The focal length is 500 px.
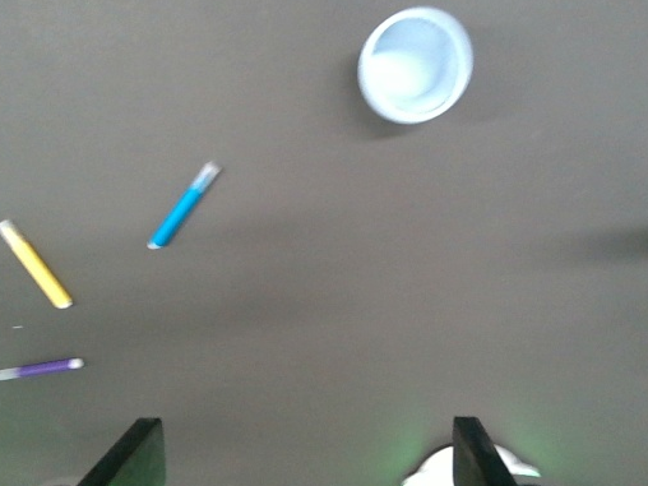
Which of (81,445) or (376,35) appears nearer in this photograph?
(376,35)

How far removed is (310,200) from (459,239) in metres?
0.181

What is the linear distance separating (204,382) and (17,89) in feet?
1.417

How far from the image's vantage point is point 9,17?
0.534 metres

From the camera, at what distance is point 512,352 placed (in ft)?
2.075

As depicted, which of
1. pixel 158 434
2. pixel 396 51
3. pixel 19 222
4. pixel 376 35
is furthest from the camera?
pixel 19 222

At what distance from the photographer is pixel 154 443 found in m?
0.144

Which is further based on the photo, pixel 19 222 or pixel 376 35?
pixel 19 222

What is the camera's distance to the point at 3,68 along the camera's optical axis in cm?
55.6

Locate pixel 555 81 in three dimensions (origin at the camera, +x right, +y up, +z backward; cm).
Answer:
(23.8, 16.6, -50.7)

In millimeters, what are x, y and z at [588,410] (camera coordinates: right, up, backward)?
(361, -228, -655)

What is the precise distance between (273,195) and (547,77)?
32.0 cm

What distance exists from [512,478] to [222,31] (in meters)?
0.512

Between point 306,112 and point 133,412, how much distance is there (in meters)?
0.513

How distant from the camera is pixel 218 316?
65.3 cm

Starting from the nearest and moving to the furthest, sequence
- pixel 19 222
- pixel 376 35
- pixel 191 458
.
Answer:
pixel 376 35
pixel 19 222
pixel 191 458

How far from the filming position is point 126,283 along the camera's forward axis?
2.124 feet

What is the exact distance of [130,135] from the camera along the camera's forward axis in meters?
0.572

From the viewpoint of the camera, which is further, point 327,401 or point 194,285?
point 327,401

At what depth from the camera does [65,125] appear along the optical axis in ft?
1.885

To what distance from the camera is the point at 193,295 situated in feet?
2.115

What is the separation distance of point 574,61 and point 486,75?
87 mm

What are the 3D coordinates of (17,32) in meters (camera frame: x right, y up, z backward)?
(-0.330, 0.226, -0.540)
